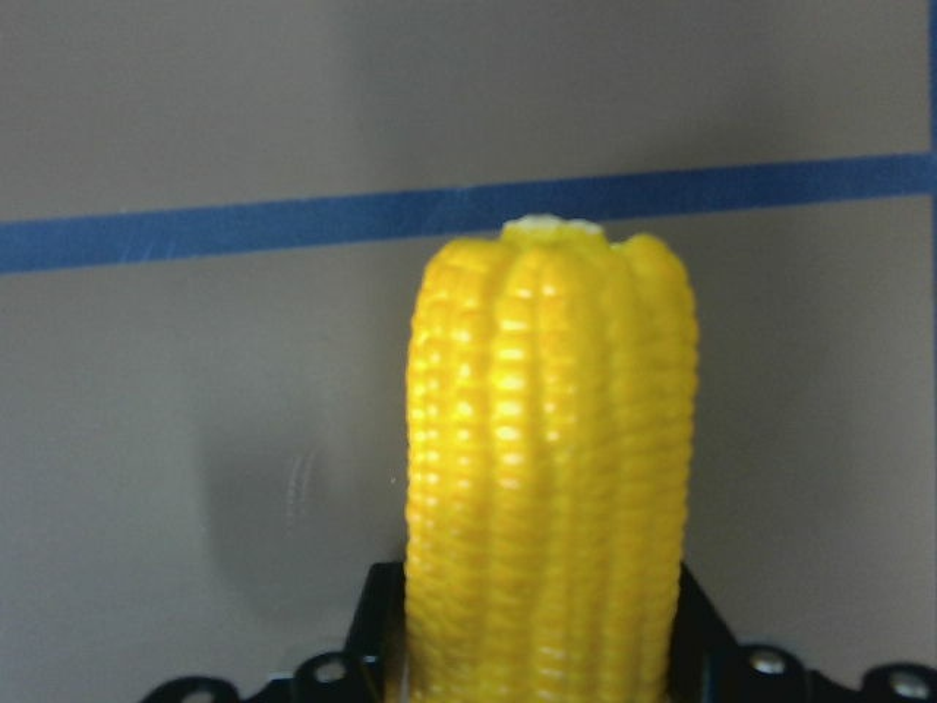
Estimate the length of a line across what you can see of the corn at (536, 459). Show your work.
Real size ~ 4.8 cm
Edge pixels: (409, 458), (689, 461)
Apparent size = sqrt((689 - 409)**2 + (461 - 458)**2) = 280 px
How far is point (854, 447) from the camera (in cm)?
16.6
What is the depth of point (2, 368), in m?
0.135
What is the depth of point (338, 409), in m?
0.146
